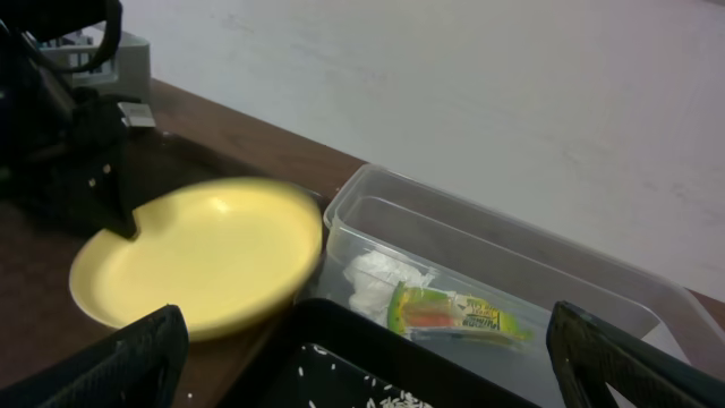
Give me the range from the camera to the point at (312, 283).
(a) 33 centimetres
(b) 52 centimetres
(c) 81 centimetres
(d) 127 centimetres
(a) 33 centimetres

Let me know how far beyond the point at (102, 203) the point at (248, 20) sits along the viewing direction.
(a) 83 centimetres
(b) 30 centimetres
(c) 50 centimetres
(d) 18 centimetres
(b) 30 centimetres

depth check: the point at (211, 103) vs the point at (622, 197), which is farther
(a) the point at (622, 197)
(b) the point at (211, 103)
(b) the point at (211, 103)

How far does the camera sit from the point at (357, 92)?
(a) 59 centimetres
(b) 128 centimetres
(c) 87 centimetres
(d) 190 centimetres
(a) 59 centimetres

What's the depth to the point at (91, 300)?
(a) 199 centimetres
(b) 101 centimetres
(c) 26 centimetres
(d) 51 centimetres
(c) 26 centimetres

Please estimate how far the point at (102, 203) lies from the point at (91, 300).
(a) 5 centimetres
(b) 12 centimetres
(c) 3 centimetres
(d) 8 centimetres
(d) 8 centimetres

Measure the point at (357, 92) to the point at (312, 283), straight line.
(a) 16 centimetres
(b) 36 centimetres
(c) 78 centimetres
(d) 8 centimetres
(b) 36 centimetres

